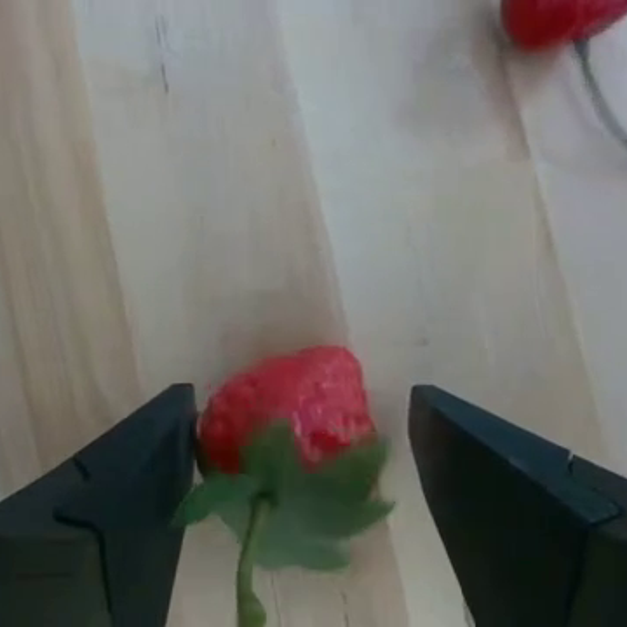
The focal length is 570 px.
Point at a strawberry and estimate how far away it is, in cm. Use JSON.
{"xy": [291, 446], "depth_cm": 9.9}
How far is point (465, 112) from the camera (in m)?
0.118
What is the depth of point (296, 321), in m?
0.115
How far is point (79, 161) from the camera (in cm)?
11.9
